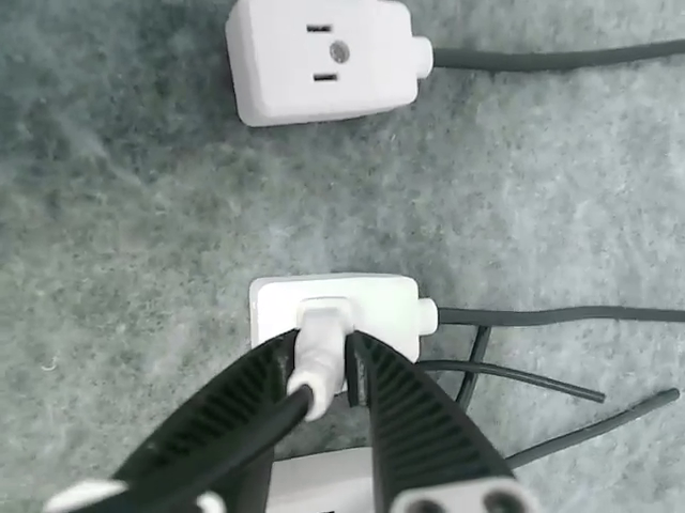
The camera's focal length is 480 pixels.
Which is farther away in this picture, the spot at (x=145, y=307) or the spot at (x=668, y=107)? The spot at (x=668, y=107)
I want to know how far the spot at (x=255, y=254) is from the camera. 14.0 centimetres
Tell me the distance between the spot at (x=607, y=464) and the spot at (x=406, y=223). 13.6 centimetres
From the camera's point of view, which is nearer: the spot at (x=607, y=464) or the spot at (x=297, y=167)? The spot at (x=297, y=167)
In three-dimensional space, how far apart are the spot at (x=668, y=107) and the spot at (x=297, y=167)? 14.0 centimetres
